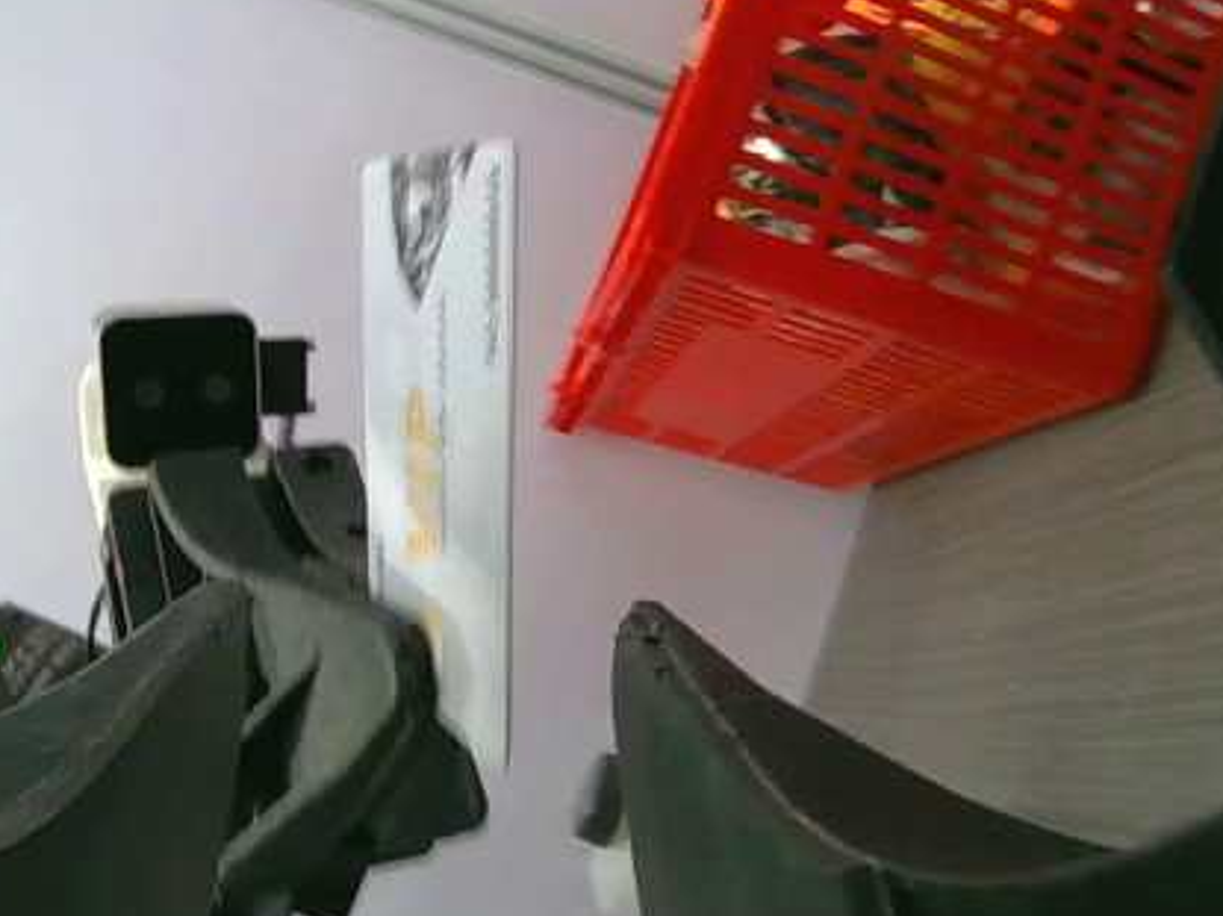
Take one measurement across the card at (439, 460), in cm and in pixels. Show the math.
Actual size ≈ 8.6 cm
Edges: (439, 151), (439, 670)
Size in pixels = 670 − 151 = 519 px
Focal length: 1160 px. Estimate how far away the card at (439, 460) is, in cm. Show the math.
Depth = focal length × actual size / size in pixels = 1160 × 8.6 / 519 = 19.2 cm
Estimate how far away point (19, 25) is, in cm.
93.2
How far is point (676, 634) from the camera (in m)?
0.13
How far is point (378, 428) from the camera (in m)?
0.21
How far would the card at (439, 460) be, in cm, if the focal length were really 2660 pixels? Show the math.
Depth = focal length × actual size / size in pixels = 2660 × 8.6 / 519 = 44.1 cm
